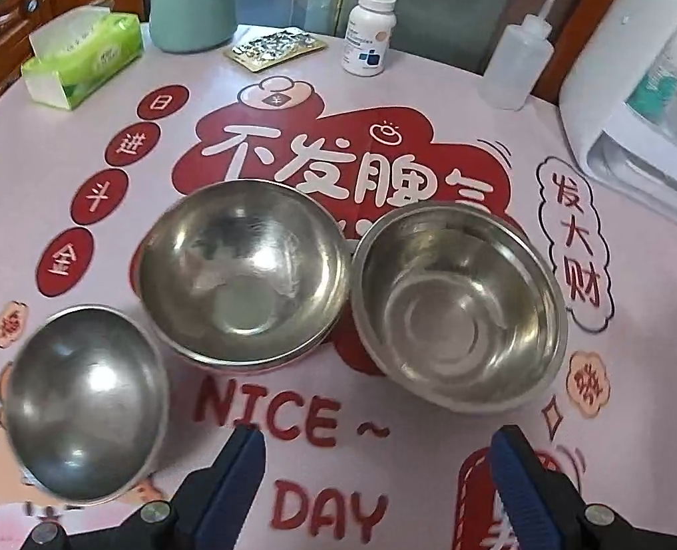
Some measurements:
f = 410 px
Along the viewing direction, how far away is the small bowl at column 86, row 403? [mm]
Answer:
205
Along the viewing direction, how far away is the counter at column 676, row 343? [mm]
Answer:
318
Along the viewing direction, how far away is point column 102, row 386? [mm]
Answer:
209
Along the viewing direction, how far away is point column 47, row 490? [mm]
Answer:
152
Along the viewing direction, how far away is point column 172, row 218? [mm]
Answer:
230
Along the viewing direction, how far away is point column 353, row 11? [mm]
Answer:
386
